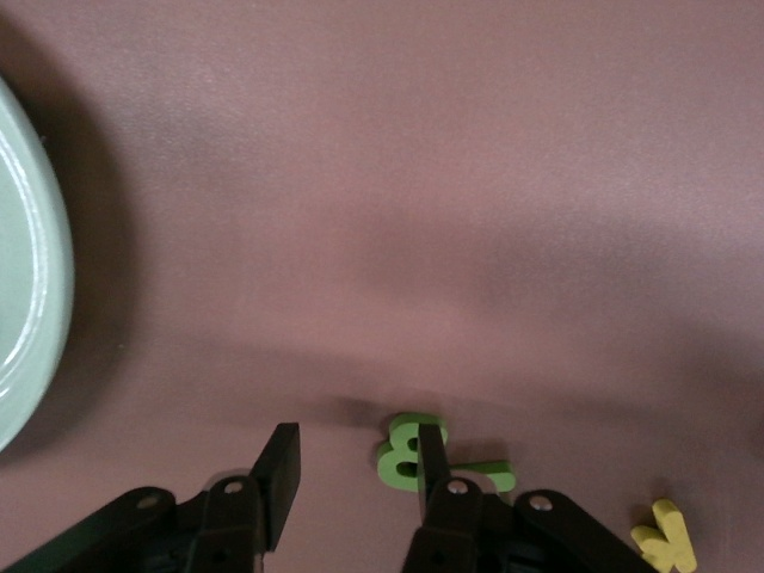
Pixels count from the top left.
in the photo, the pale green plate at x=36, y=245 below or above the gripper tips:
above
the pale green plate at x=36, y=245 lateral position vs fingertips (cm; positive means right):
-9.8
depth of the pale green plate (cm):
14.3
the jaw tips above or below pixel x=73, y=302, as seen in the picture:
below
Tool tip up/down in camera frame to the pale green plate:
up
